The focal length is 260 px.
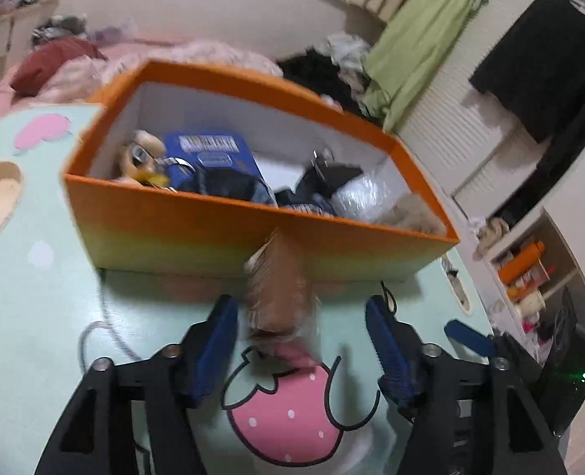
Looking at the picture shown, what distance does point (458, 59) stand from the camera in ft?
2.457

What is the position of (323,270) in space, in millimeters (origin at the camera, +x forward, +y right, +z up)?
(158, 20, -21)

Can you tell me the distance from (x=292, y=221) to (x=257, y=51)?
140.3 centimetres

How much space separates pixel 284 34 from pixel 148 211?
1.425 metres

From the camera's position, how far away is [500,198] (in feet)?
2.383

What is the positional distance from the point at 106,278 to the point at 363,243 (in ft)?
0.470

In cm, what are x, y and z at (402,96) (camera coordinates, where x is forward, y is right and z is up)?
(93.3, 48.5, 62.9)

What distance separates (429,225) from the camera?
6.23 inches

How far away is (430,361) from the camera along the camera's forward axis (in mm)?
68

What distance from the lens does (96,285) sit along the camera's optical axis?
0.348ft

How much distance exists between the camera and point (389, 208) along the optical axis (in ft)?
0.547

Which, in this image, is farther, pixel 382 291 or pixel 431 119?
pixel 431 119

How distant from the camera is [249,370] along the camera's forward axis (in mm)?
121

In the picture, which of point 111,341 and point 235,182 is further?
point 235,182

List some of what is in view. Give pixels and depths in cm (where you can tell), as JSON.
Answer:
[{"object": "orange box", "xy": [201, 223], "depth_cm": 9.9}, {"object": "brown milk carton", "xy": [278, 290]}, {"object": "duck toy", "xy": [143, 157], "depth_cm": 12.9}, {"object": "blue packet", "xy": [214, 155], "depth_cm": 16.4}]

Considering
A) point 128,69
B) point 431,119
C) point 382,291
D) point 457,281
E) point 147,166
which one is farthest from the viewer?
point 431,119

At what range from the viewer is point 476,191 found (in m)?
0.812

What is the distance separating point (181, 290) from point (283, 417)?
0.090 metres
